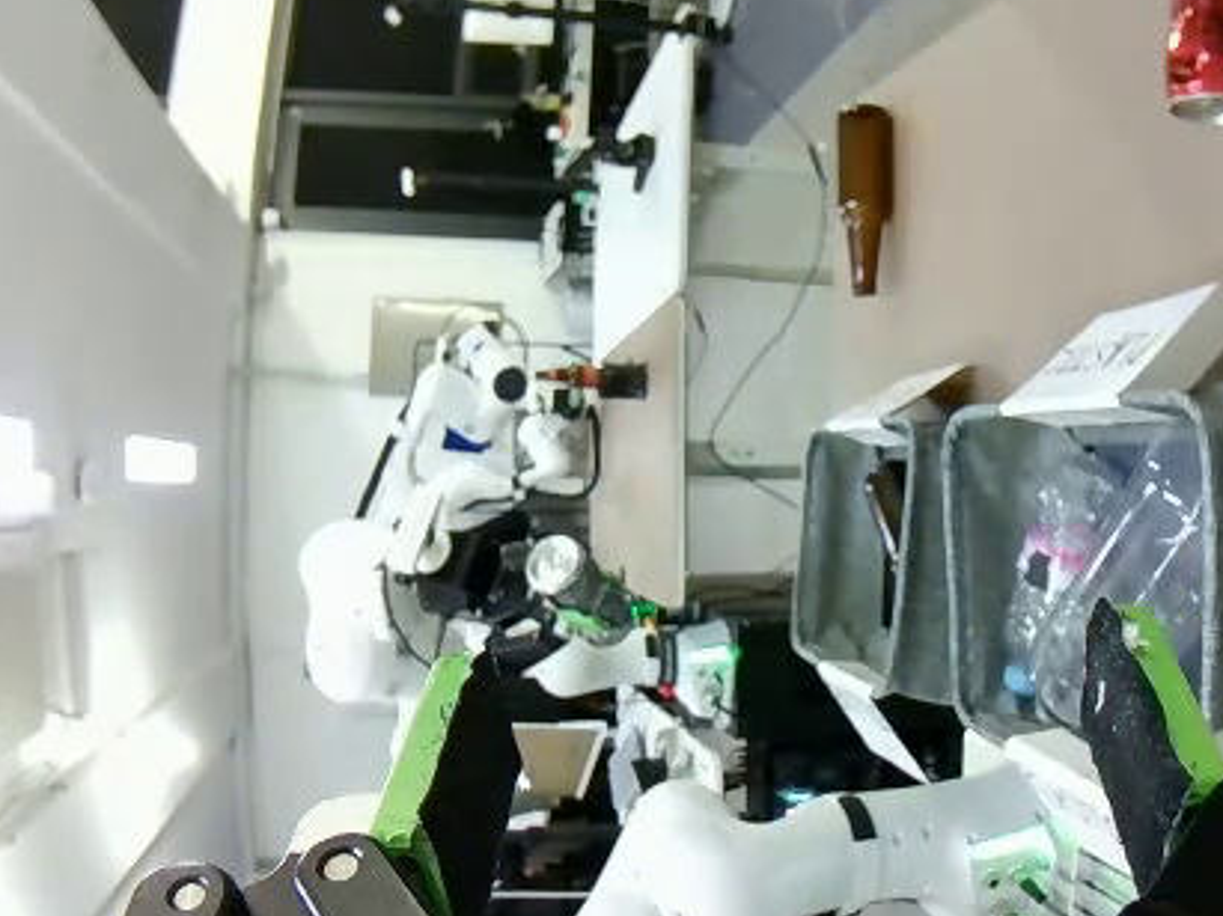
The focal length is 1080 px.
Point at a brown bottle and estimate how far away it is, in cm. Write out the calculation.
Position in the image: (864, 129)
Edge pixels: (864, 105), (864, 295)
Size in the image = 295 − 105 = 190 px
Real size ≈ 19.4 cm
Depth = focal length × real size ÷ size in the image = 1080 × 19.4 ÷ 190 = 110.3 cm
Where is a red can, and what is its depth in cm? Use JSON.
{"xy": [1215, 84], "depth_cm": 54.7}
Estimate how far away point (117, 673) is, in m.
3.253
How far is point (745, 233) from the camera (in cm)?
243.5
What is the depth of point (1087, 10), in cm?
72.7
